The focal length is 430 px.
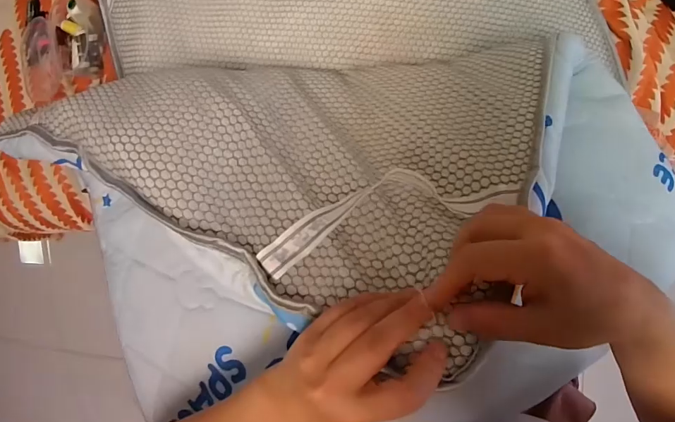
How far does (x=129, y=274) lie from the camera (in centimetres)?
45.3

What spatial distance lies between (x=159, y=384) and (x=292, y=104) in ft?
1.067

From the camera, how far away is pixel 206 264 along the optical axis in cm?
34.2

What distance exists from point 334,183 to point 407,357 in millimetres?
166

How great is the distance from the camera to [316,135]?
1.295ft

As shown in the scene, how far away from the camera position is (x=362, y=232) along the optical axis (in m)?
0.339

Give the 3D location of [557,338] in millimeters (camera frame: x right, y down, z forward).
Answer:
(118, 74, 210)

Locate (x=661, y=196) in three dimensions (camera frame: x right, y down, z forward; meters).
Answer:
(0.364, -0.004, 0.389)

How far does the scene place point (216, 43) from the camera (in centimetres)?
51.7

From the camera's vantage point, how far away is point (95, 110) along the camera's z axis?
345mm

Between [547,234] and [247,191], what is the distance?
0.773 ft

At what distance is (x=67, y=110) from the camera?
0.342 metres

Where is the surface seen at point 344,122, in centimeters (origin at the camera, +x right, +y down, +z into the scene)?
(0.7, -8.9, 42.9)

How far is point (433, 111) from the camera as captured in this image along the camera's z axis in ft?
1.294

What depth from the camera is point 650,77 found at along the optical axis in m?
0.490
